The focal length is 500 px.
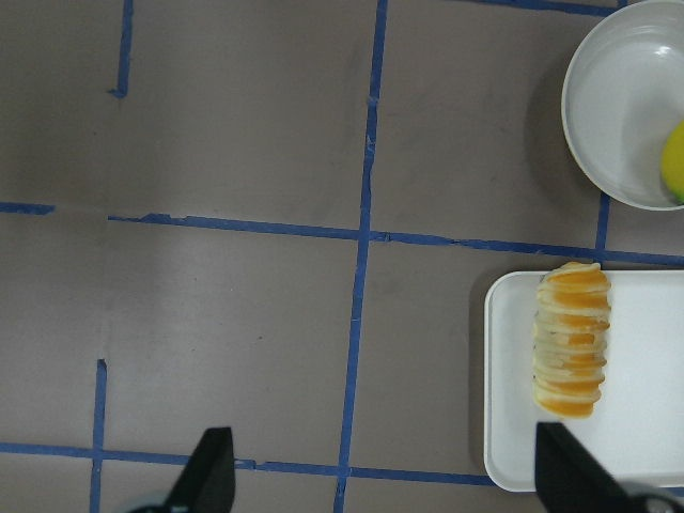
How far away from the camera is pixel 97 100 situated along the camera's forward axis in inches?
18.90

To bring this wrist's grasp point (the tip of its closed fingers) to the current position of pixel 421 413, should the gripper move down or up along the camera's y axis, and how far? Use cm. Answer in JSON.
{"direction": "down", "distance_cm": 10.0}

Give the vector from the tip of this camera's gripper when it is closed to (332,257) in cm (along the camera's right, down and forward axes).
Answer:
(-2.3, -5.7, 33.2)

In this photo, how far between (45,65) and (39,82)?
0.02 metres

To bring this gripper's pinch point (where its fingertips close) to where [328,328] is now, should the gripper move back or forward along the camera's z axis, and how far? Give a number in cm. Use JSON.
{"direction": "forward", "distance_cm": 33.5}

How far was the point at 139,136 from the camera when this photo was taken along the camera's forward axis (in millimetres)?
482

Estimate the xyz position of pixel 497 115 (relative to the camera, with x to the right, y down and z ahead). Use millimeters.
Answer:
(151, -139, 490)

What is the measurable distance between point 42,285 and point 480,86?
1.549 feet

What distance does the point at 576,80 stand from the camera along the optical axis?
0.47 m

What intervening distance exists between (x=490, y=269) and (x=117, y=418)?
1.314ft

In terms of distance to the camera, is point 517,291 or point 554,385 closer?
point 554,385

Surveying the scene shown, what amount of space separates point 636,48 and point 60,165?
571 mm

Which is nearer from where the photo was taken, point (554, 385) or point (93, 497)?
point (554, 385)

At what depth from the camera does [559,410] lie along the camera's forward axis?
1.532 ft

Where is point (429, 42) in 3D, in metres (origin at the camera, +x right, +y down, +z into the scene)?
(0.083, -0.210, 0.486)

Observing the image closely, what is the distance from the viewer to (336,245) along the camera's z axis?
492 mm

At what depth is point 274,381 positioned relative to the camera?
0.50 meters

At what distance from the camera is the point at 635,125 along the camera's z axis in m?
0.49

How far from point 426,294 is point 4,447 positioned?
450mm

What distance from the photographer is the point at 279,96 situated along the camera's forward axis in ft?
1.59

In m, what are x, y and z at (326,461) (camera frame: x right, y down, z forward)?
(-0.018, 0.206, 0.501)

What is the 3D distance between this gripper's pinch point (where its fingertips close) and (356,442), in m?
0.36

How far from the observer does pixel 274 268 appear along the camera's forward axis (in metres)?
0.49

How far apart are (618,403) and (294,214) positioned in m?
0.38
